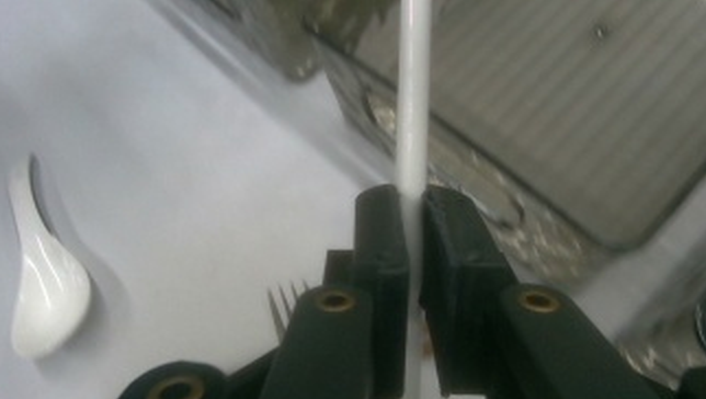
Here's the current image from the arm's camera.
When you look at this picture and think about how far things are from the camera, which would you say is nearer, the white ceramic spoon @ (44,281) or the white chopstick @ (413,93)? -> The white chopstick.
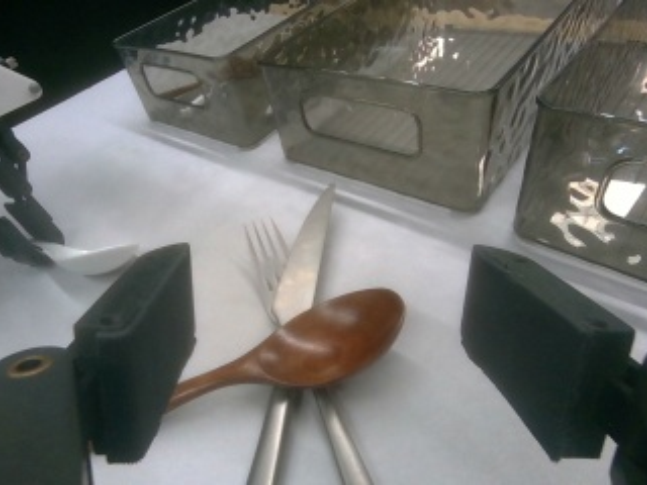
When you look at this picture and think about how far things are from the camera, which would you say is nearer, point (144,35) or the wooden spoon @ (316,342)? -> The wooden spoon @ (316,342).
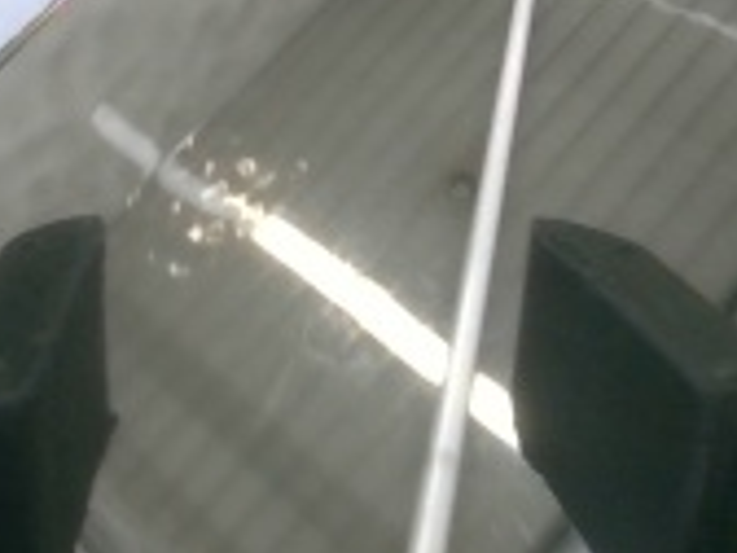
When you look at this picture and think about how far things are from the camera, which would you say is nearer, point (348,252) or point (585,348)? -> Point (585,348).
